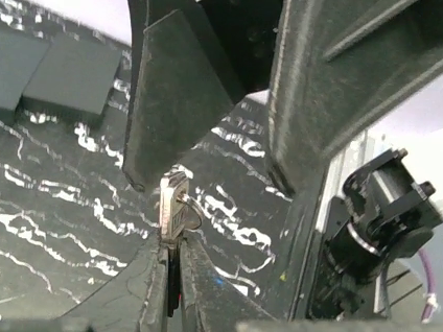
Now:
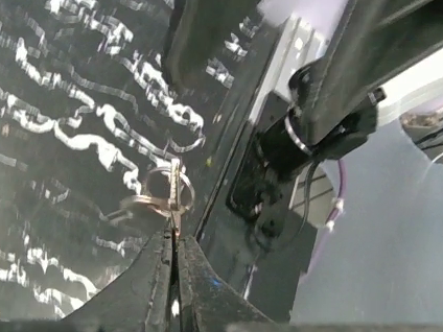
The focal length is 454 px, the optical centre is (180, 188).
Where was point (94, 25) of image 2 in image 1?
hidden
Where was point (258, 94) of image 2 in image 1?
[322, 201]
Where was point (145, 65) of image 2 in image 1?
[207, 198]
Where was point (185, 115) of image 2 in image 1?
[251, 237]
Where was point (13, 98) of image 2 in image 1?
[94, 252]
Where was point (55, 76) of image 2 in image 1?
[129, 224]
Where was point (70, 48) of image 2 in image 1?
[139, 197]
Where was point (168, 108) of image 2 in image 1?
[234, 232]
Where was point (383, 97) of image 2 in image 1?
[433, 191]
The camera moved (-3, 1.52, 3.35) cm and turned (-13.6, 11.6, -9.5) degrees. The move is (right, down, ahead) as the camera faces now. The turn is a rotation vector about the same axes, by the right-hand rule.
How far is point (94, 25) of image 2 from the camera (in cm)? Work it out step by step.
Same point in image 1: hidden, so can't triangulate
Depth ≈ 48.5 cm
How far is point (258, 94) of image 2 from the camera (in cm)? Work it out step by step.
Same point in image 1: (322, 201)
Lens distortion: small
Corrected for the turn = (322, 201) rotated by (13.6, -11.6, 9.5) degrees = (232, 109)
Shift in x = 232 - 258 = -26 px
Pixels from centre = 232 - 180 = 52 px
Depth = (focal length · move right - pixels from centre · move ahead) / shift = (454 · (-3) - 52 · 3.35) / (-26) = (-1362 - 174.2) / (-26) = -1536.2 / (-26) = 59.1 cm
